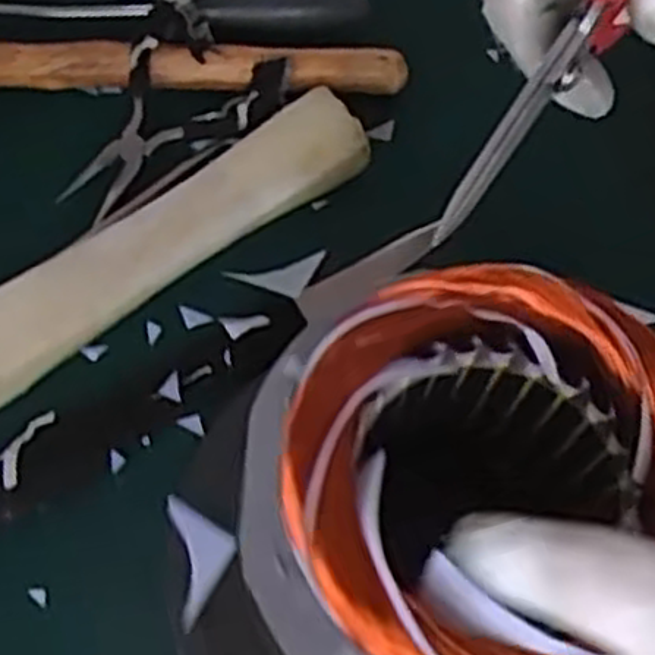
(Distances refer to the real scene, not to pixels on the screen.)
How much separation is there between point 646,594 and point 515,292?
0.323 ft

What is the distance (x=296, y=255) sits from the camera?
47.1 cm

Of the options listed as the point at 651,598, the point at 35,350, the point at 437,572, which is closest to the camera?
the point at 651,598

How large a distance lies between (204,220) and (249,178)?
2.8cm

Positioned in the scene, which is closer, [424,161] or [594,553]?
[594,553]

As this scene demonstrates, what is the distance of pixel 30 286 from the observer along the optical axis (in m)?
0.427

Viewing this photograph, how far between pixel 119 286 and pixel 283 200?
83 mm

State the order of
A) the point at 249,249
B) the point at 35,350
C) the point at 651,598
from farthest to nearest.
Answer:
1. the point at 249,249
2. the point at 35,350
3. the point at 651,598

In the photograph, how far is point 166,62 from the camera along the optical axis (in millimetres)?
485

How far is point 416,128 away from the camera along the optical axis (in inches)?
19.85

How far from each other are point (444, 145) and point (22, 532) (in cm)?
26.7

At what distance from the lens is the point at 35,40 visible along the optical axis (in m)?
0.493

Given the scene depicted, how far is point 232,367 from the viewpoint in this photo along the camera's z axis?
1.447ft

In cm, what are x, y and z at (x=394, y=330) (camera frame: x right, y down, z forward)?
(2.0, 0.1, 30.3)

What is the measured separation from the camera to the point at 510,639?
0.902 feet

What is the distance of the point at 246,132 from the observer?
0.478m

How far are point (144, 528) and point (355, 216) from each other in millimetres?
172

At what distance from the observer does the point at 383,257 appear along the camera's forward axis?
1.535 ft

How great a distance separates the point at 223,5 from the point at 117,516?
10.05 inches

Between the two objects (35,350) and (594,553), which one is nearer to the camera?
(594,553)

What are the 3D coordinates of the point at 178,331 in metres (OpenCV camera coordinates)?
(-0.067, 0.002, 0.455)

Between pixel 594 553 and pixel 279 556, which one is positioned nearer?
pixel 594 553

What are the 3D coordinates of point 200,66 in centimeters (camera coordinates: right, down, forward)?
(-6.2, -12.7, 48.8)
